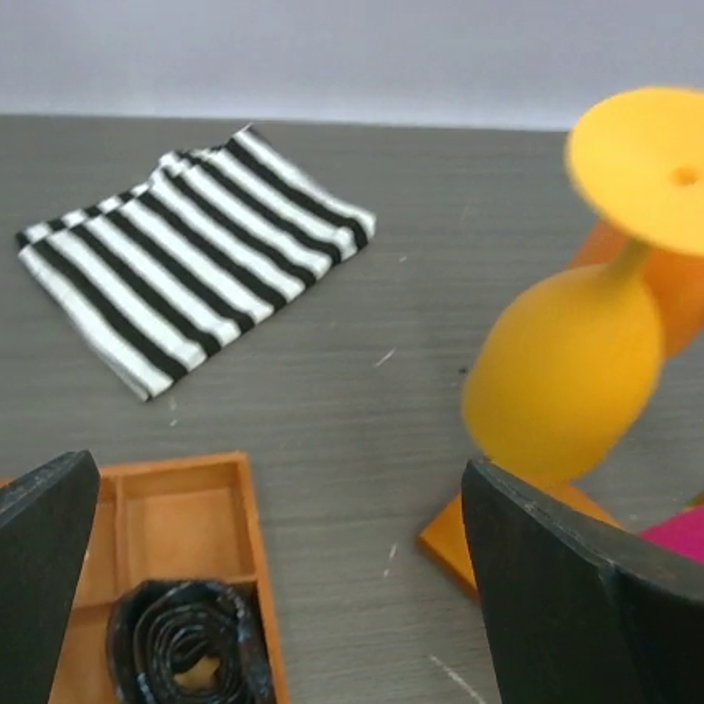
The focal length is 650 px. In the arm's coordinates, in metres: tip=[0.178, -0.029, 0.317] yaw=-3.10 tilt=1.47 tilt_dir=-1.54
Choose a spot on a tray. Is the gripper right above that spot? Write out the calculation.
Tray: pixel (178, 518)
Going straight down, the gripper lands at: (236, 677)
Error right in the image ~ -0.044 m
Error up in the image ~ 0.115 m
Image right, in the arm's axes = (cos(yaw), sin(yaw)) = (cos(-3.10), sin(-3.10)) = (-0.999, -0.042)
Image up, in the arm's axes = (-sin(yaw), cos(yaw)) = (0.042, -0.999)
Move = error right * image right + error up * image up = -0.044 * (-0.999, -0.042) + 0.115 * (0.042, -0.999) = (0.049, -0.113) m
New position = tip + move = (0.178, -0.029) + (0.049, -0.113) = (0.227, -0.142) m
Distance to move = sqrt(0.049**2 + (-0.113)**2) = 0.123 m
Lined up (within 0.02 m)? 0.123 >= 0.02, so no
